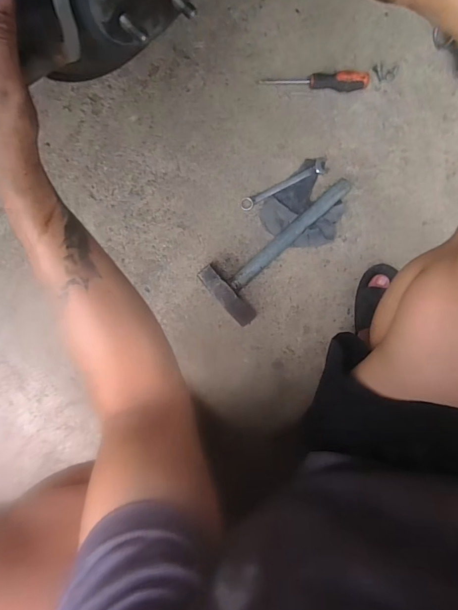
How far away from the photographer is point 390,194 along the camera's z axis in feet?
2.135

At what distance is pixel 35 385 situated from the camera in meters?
0.620

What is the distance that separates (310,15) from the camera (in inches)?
25.07

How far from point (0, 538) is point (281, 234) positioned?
1.684 feet

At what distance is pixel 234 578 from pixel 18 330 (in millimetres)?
539

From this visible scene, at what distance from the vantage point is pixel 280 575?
21.8cm

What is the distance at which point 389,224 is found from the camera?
0.652m

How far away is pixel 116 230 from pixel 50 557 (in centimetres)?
48.1

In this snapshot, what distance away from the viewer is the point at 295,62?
0.631m

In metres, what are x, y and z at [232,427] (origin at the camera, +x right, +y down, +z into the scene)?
(0.007, 0.204, 0.629)

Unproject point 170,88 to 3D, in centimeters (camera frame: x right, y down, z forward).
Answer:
(-10.0, -37.6, 62.7)

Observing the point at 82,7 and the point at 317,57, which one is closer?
the point at 82,7

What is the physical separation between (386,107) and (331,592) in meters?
0.710

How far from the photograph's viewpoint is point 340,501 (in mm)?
284

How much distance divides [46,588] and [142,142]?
0.597 meters

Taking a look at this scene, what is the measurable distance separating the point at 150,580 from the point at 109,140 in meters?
0.618

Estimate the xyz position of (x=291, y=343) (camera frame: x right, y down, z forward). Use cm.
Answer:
(10.9, 6.5, 64.2)

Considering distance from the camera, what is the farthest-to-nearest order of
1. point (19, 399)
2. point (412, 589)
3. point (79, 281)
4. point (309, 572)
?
point (19, 399), point (79, 281), point (309, 572), point (412, 589)

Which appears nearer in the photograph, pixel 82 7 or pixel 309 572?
pixel 309 572

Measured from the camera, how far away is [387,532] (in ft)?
0.750

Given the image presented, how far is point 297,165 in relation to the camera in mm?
638

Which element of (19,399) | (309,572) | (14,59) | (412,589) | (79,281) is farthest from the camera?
(19,399)

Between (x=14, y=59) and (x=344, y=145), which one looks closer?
(x=14, y=59)
